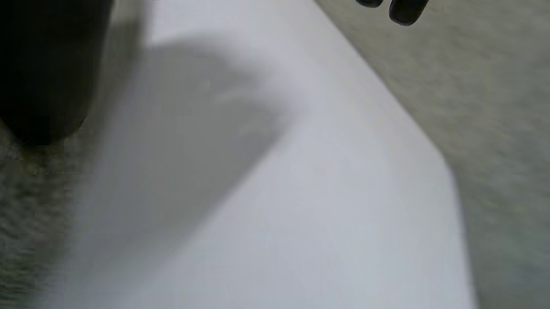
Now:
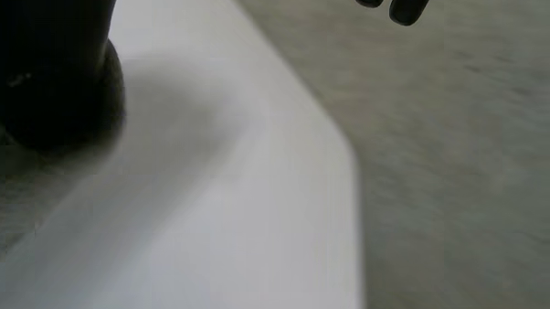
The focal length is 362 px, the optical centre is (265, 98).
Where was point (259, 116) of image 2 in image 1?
[362, 134]
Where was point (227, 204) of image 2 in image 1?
[344, 225]
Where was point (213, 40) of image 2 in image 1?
[313, 57]
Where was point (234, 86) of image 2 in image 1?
[336, 103]
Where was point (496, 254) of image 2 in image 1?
out of view
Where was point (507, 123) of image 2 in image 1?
out of view
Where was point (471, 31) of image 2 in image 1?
out of view
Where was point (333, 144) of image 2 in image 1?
[431, 164]
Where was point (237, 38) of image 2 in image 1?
[334, 54]
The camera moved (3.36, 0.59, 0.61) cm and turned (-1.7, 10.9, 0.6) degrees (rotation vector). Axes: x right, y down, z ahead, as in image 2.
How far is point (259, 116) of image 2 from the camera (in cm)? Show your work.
Match in image 1: (362, 134)
Lens distortion: small
Without the rotation = (362, 134) rotated by (1.7, -10.9, -0.6) degrees = (291, 122)
Shift in x = 291 − 259 = 32 px
Pixels from centre = 291 − 265 = 26 px
Depth = (focal length × move right − pixels from centre × move ahead) / shift = (362 × 3.36 − 26 × 0.61) / 32 = (1216.32 − 15.86) / 32 = 1200.46 / 32 = 37.5 cm
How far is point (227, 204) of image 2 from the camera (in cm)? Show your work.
Match in image 1: (344, 225)
Lens distortion: small
Without the rotation = (344, 225) rotated by (1.7, -10.9, -0.6) degrees = (275, 210)
Shift in x = 275 − 227 = 48 px
Pixels from centre = 275 − 265 = 10 px
Depth = (focal length × move right − pixels from centre × move ahead) / shift = (362 × 3.36 − 10 × 0.61) / 48 = (1216.32 − 6.1) / 48 = 1210.22 / 48 = 25.2 cm
